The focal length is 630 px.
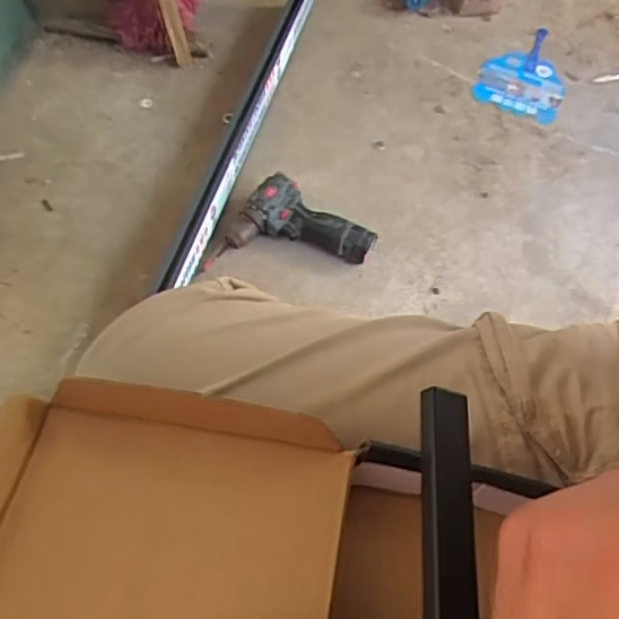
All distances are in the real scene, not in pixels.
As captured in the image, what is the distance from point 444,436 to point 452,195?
2.969 ft

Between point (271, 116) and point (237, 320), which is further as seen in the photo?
point (271, 116)

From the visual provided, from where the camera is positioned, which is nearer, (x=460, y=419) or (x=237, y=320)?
(x=460, y=419)

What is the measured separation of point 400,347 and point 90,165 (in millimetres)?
923

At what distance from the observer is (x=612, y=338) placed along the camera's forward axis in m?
0.390

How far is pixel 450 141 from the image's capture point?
1.187 m

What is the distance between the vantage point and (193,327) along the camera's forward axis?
1.082ft

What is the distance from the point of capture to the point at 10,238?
1005 millimetres

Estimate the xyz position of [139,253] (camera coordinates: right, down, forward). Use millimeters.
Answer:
(-270, -89, 1007)

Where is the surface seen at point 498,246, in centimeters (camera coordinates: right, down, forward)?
(31.3, -10.4, 104.8)

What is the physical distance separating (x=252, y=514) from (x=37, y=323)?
76.4 cm

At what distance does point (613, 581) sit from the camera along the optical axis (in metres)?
0.144

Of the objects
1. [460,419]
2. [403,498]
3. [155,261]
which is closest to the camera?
[460,419]

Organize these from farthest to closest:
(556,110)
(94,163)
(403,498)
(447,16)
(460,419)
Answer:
(447,16) → (556,110) → (94,163) → (403,498) → (460,419)

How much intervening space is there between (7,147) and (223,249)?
45.9cm

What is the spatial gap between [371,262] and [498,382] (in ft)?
2.223

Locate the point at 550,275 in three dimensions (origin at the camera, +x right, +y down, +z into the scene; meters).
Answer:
(0.384, -0.055, 1.009)

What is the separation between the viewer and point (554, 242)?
41.57 inches

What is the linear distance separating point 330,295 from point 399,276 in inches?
4.62

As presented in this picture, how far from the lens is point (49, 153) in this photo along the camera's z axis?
3.650 ft

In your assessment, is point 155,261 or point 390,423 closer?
point 390,423

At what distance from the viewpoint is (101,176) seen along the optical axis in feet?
3.577

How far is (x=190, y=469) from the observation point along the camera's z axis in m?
0.281
